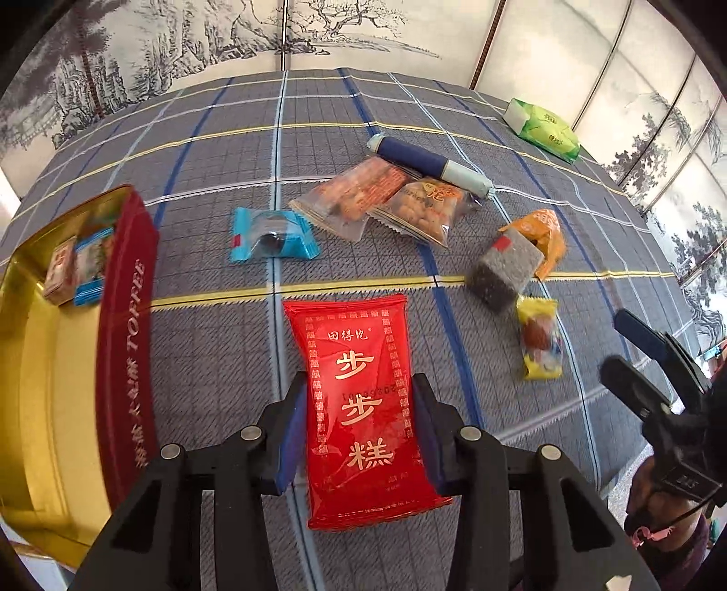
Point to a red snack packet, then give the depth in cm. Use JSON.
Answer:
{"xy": [359, 387], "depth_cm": 11.1}

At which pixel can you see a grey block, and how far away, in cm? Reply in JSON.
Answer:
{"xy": [505, 268], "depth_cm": 16.5}

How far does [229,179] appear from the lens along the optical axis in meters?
0.21

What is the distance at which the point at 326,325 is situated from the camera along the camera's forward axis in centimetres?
12.2

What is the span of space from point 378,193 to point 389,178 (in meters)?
0.02

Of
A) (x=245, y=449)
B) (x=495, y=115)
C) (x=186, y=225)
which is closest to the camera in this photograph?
(x=245, y=449)

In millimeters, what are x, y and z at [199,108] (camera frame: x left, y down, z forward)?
(242, -299, 283)

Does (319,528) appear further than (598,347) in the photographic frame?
No

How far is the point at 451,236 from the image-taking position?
0.20m

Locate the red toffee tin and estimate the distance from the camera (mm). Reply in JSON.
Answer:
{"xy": [123, 328], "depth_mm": 107}

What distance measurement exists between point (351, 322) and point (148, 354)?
125 millimetres

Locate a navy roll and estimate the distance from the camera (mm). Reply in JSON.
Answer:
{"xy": [427, 162], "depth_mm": 209}

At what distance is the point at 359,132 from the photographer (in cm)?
26.6

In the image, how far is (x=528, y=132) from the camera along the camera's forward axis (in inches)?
13.38

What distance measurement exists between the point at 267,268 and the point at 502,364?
0.16m

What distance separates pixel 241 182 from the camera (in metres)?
0.21

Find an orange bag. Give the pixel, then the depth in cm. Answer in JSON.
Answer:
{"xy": [543, 237], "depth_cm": 18.6}

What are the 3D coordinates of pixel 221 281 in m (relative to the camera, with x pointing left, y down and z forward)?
(0.089, -0.018, 0.162)

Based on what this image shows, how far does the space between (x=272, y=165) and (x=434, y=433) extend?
0.801 feet

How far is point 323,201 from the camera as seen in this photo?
7.14 inches

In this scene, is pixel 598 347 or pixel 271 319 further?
pixel 598 347

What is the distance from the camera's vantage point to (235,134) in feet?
0.80

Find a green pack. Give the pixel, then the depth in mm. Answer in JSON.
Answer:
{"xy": [543, 130], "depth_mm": 325}
